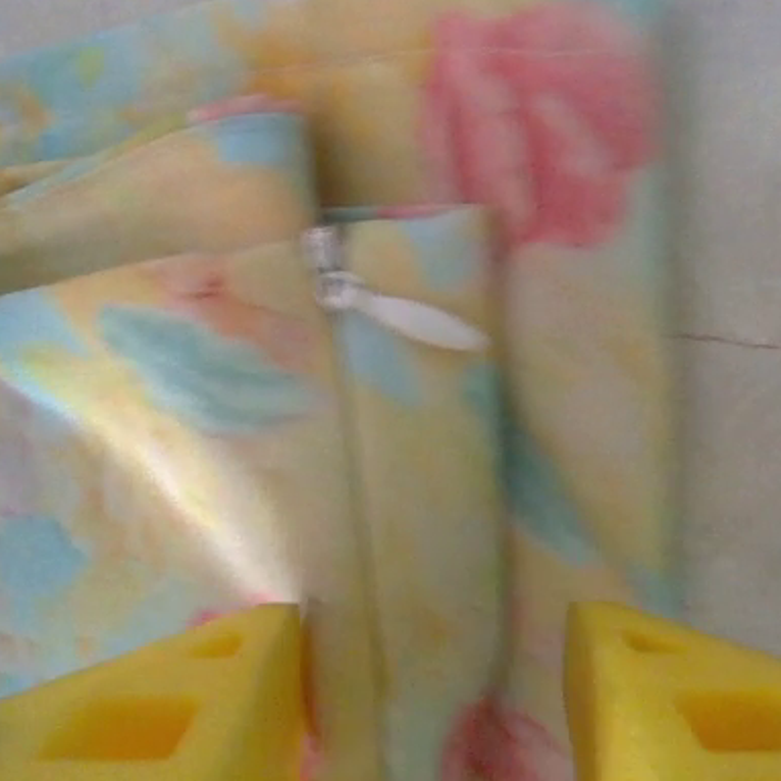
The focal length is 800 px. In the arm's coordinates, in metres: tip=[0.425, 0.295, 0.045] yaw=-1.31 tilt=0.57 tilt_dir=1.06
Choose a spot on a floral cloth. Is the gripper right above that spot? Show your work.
Floral cloth: at (119, 437)
Where the gripper would land: (452, 627)
Gap right in the picture: about -0.056 m
Gap up in the picture: about 0.020 m
Picture right, in the arm's axes = (cos(yaw), sin(yaw)) = (cos(-1.31), sin(-1.31)) = (0.258, -0.966)
Picture up, in the arm's axes = (-sin(yaw), cos(yaw)) = (0.966, 0.258)
Move = gap right * picture right + gap up * picture up = -0.056 * (0.258, -0.966) + 0.020 * (0.966, 0.258) = (0.005, 0.059) m
Goal = tip + move = (0.425, 0.295) + (0.005, 0.059) = (0.430, 0.354) m
Distance to move = sqrt(0.005^2 + 0.059^2) = 0.059 m
Lined up (within 0.02 m)? 0.059 >= 0.02, so no
